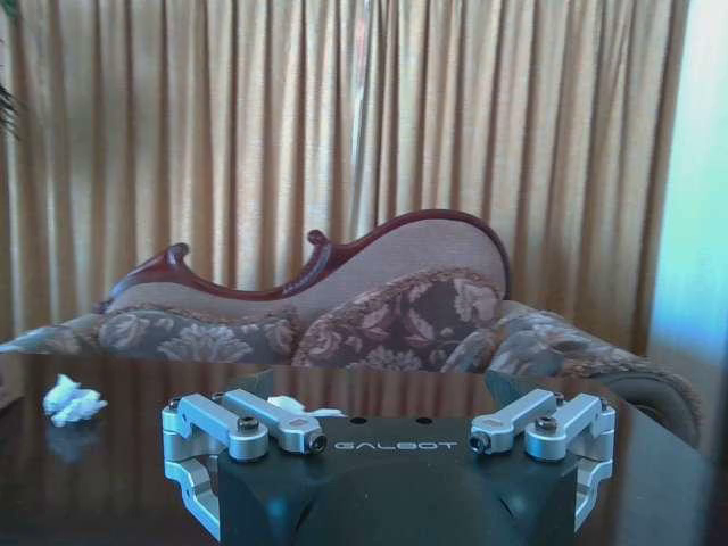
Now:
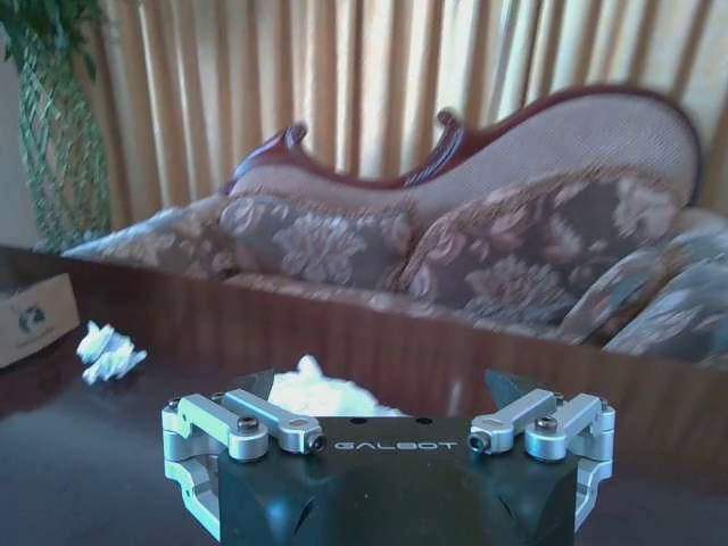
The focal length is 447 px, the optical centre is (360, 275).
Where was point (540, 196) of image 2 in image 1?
[398, 295]
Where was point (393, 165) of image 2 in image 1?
[268, 280]
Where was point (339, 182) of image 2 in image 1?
[221, 295]
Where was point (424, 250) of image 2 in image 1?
[306, 349]
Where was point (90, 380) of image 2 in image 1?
[59, 424]
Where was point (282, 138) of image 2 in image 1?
[164, 257]
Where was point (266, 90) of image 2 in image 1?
[143, 215]
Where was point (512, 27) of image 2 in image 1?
[360, 170]
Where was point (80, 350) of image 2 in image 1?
[47, 400]
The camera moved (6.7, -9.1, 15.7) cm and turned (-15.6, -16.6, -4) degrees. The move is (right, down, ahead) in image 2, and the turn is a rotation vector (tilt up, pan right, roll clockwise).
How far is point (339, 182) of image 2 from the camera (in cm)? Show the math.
Match in image 1: (221, 295)
Lens distortion: small
Corrected for the turn = (221, 295) rotated by (15.6, 16.6, 4) degrees = (357, 167)
Shift in x = 357 − 339 = 18 px
Pixels from centre = 357 − 360 = -3 px
Depth = (focal length × move right − pixels from centre × move ahead) / shift = (447 × 6.7 − (-3) × 15.7) / 18 = (2994.9 − (-47.1)) / 18 = 3042 / 18 = 169.0 cm
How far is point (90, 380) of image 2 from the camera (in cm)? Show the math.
Match in image 1: (59, 424)
Lens distortion: small
Corrected for the turn = (59, 424) rotated by (15.6, 16.6, 4) degrees = (225, 273)
Shift in x = 225 − 90 = 135 px
Pixels from centre = 225 − 360 = -135 px
Depth = (focal length × move right − pixels from centre × move ahead) / shift = (447 × 6.7 − (-135) × 15.7) / 135 = (2994.9 − (-2119.5)) / 135 = 5114.4 / 135 = 37.9 cm
